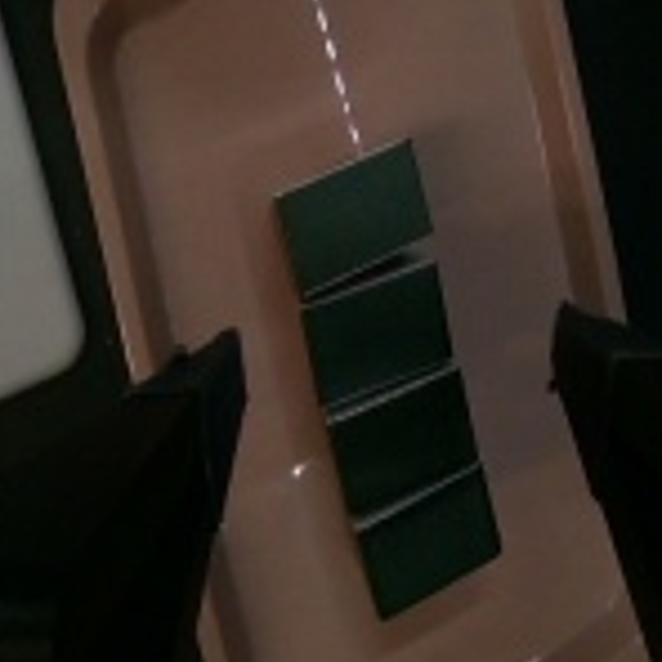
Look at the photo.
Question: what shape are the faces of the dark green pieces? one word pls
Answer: rectangular

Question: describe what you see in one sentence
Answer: Four dark green pieces sit in a row in a pinkish tray between two black gripper fingers, with part of a white object at the left edge.

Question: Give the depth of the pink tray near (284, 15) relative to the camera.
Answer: 21.4 cm.

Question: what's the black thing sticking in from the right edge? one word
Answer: gripper

